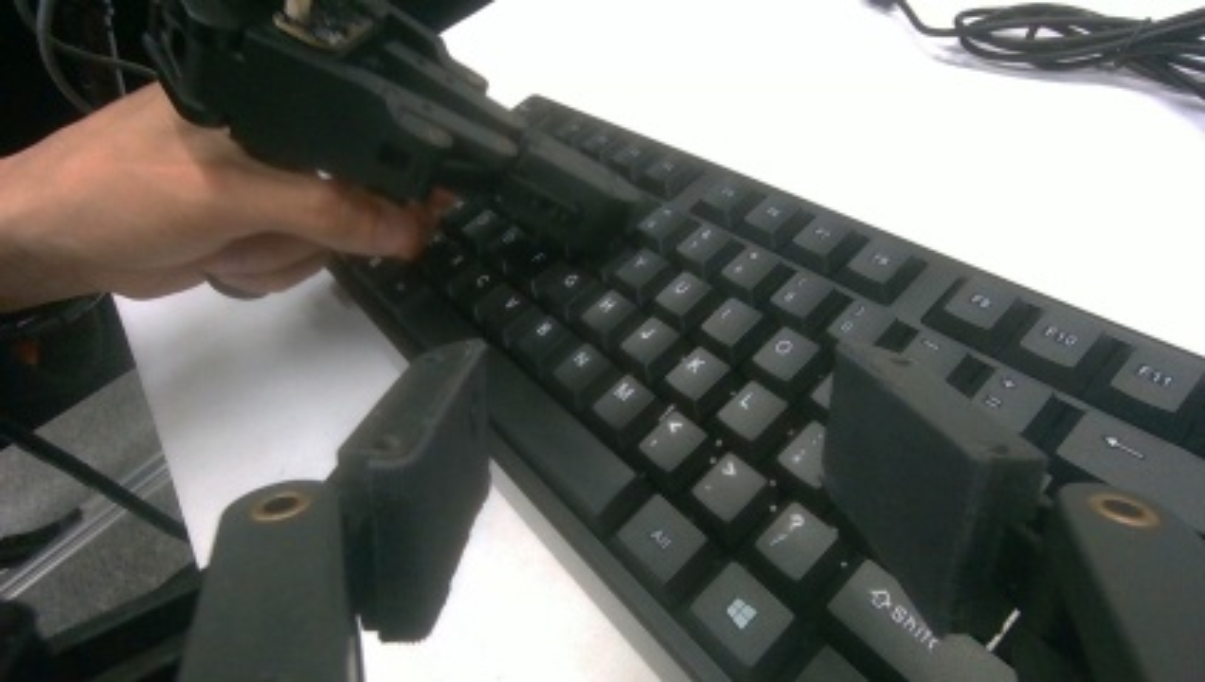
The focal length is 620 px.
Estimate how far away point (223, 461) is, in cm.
22.3
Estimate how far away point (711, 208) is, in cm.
20.7
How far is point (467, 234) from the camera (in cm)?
23.6
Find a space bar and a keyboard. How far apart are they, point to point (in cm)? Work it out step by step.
Space bar: pixel (575, 461), depth ≈ 16.3 cm
Keyboard: pixel (666, 333), depth ≈ 17.9 cm
Offset across the image ≈ 4.2 cm
Depth offset = 17.9 - 16.3 = 1.6 cm
Distance = √(offset across the image² + depth offset²) = √(4.2² + 1.6²) = 4.5 cm
